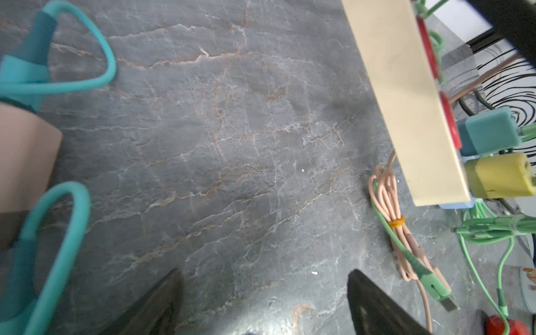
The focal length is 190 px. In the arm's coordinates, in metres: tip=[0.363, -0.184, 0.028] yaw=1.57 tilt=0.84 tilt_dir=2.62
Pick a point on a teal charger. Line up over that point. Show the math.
Teal charger: pixel (488, 130)
Spot straight below the gripper: (247, 265)
Gap right in the picture: about 0.265 m
Gap up in the picture: about 0.116 m
Picture right, in the arm's axes = (cos(yaw), sin(yaw)) = (cos(1.57), sin(1.57)) = (0.001, 1.000)
Picture up, in the arm's axes = (-sin(yaw), cos(yaw)) = (-1.000, 0.001)
Move = gap right * picture right + gap up * picture up = 0.265 * (0.001, 1.000) + 0.116 * (-1.000, 0.001) = (-0.116, 0.265) m
Goal = tip + move = (0.363, -0.184) + (-0.116, 0.265) = (0.247, 0.081) m
Distance to move = sqrt((-0.116)^2 + 0.265^2) = 0.289 m
Lined up already (within 0.02 m)? 0.289 >= 0.02, so no
